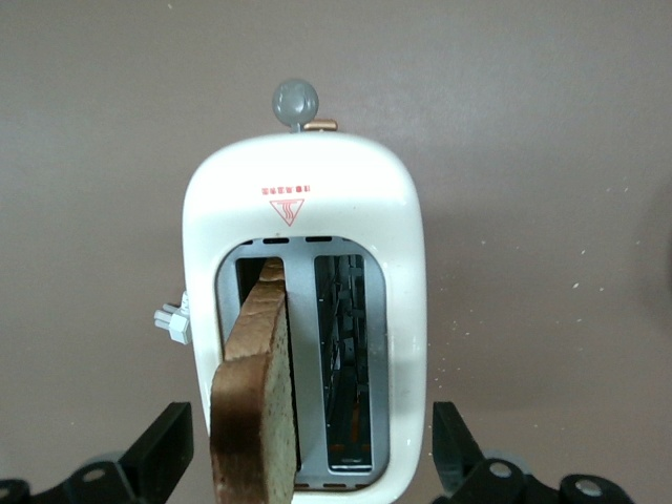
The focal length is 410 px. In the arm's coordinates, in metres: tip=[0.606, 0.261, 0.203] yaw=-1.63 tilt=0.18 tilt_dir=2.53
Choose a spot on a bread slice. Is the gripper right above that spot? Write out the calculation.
Bread slice: at (255, 405)
Spot straight below the gripper: (333, 336)
Offset right in the image ≈ -0.021 m
Offset up in the image ≈ 0.010 m (measured parallel to the ground, though from here the point appears below the landing spot)
Image right, in the arm's axes = (cos(yaw), sin(yaw)) = (cos(-1.63), sin(-1.63)) = (-0.059, -0.998)
Image up, in the arm's axes = (-sin(yaw), cos(yaw)) = (0.998, -0.059)
Move = offset right * image right + offset up * image up = -0.021 * (-0.059, -0.998) + 0.010 * (0.998, -0.059) = (0.011, 0.020) m
New position = tip + move = (0.606, 0.261) + (0.011, 0.020) = (0.617, 0.281) m
Length of the move = sqrt(0.011^2 + 0.020^2) = 0.023 m
Lined up (within 0.02 m)? 0.023 >= 0.02, so no
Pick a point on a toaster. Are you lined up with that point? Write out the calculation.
Toaster: at (305, 210)
Spot straight below the gripper: (333, 336)
Offset right in the image ≈ -0.010 m
Offset up in the image ≈ 0.075 m
Image right, in the arm's axes = (cos(yaw), sin(yaw)) = (cos(-1.63), sin(-1.63)) = (-0.059, -0.998)
Image up, in the arm's axes = (-sin(yaw), cos(yaw)) = (0.998, -0.059)
Move = offset right * image right + offset up * image up = -0.010 * (-0.059, -0.998) + 0.075 * (0.998, -0.059) = (0.075, 0.006) m
New position = tip + move = (0.606, 0.261) + (0.075, 0.006) = (0.681, 0.267) m
Length of the move = sqrt(0.075^2 + 0.006^2) = 0.075 m
Lined up (within 0.02 m)? 0.075 >= 0.02, so no
